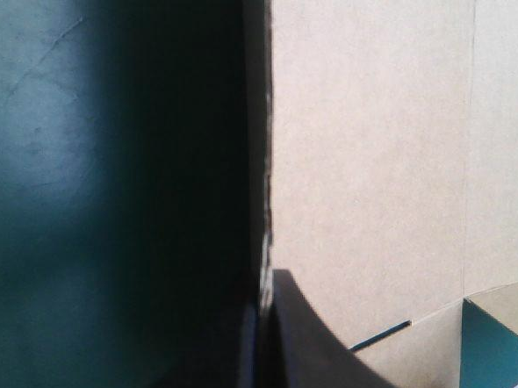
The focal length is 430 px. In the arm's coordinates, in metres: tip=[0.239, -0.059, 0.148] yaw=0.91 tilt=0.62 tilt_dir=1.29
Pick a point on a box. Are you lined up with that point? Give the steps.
Box: at (368, 176)
Spot straight below the gripper: (165, 246)
Gap right in the picture ≈ 0.123 m
Gap up in the picture ≈ 0.017 m
Picture right, in the arm's axes = (cos(yaw), sin(yaw)) = (cos(0.91), sin(0.91)) = (0.614, 0.790)
Picture up, in the arm's axes = (-sin(yaw), cos(yaw)) = (-0.790, 0.614)
Move = gap right × picture right + gap up × picture up = 0.123 × (0.614, 0.790) + 0.017 × (-0.790, 0.614) = (0.062, 0.108) m
Goal = tip + move = (0.239, -0.059) + (0.062, 0.108) = (0.301, 0.049) m
Distance to move = √(0.062² + 0.108²) = 0.125 m
Lined up (within 0.02 m)? 0.125 ≥ 0.02, so no
